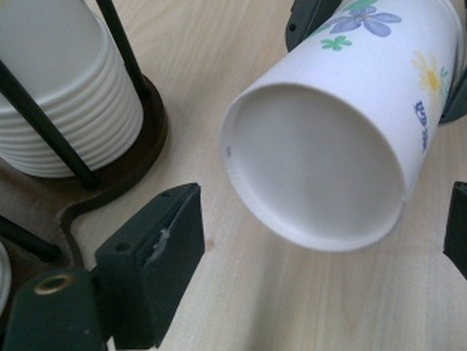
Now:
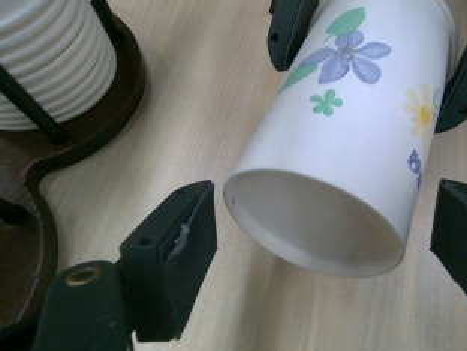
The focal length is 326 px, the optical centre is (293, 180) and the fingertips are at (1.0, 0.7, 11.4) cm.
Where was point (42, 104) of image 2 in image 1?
[80, 155]
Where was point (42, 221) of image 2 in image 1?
[73, 259]
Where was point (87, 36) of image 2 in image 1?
[122, 98]
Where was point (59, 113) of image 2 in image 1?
[93, 162]
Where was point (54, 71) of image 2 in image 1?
[94, 128]
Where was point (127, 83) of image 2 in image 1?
[152, 135]
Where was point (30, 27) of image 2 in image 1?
[79, 96]
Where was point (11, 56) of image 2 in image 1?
[62, 118]
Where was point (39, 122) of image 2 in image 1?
[77, 171]
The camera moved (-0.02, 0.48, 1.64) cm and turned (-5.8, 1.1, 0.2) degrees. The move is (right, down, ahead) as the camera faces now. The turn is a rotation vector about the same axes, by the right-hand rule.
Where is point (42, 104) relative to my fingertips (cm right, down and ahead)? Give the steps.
Match in image 1: (80, 155)
Lens distortion: small
Without the rotation = (80, 155) rotated by (5.8, -1.1, -0.2) degrees = (68, 122)
Parallax in x = 68 - 42 = 26 px
Pixels from centre = 68 - 293 = -225 px
Depth = (focal length * move right - pixels from centre * move ahead) / parallax = (326 * (-0.02) - (-225) * 1.64) / 26 = (-6.52 - (-369)) / 26 = 362.48 / 26 = 13.9 cm
Right of the camera = (x - centre x) * depth / focal length = (42 - 293) * 13.9 / 326 = -10.7 cm
Down from the camera = (y - centre y) * depth / focal length = (104 - 180) * 13.9 / 326 = -3.2 cm
Offset = (right, down, depth) - fingertips = (-10.7, -3.2, 13.9) - (1.0, 0.7, 11.4) = (-11.7, -3.9, 2.5) cm
Would the fingertips close on that exact spot? no
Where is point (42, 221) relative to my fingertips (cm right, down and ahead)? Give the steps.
Match in image 1: (73, 259)
Lens distortion: small
Without the rotation = (73, 259) rotated by (5.8, -1.1, -0.2) degrees = (68, 226)
Parallax in x = 68 - 42 = 26 px
Pixels from centre = 68 - 293 = -225 px
Depth = (focal length * move right - pixels from centre * move ahead) / parallax = (326 * (-0.02) - (-225) * 1.64) / 26 = (-6.52 - (-369)) / 26 = 362.48 / 26 = 13.9 cm
Right of the camera = (x - centre x) * depth / focal length = (42 - 293) * 13.9 / 326 = -10.7 cm
Down from the camera = (y - centre y) * depth / focal length = (221 - 180) * 13.9 / 326 = 1.7 cm
Offset = (right, down, depth) - fingertips = (-10.7, 1.7, 13.9) - (1.0, 0.7, 11.4) = (-11.7, 1.0, 2.5) cm
Would the fingertips close on that exact spot? no
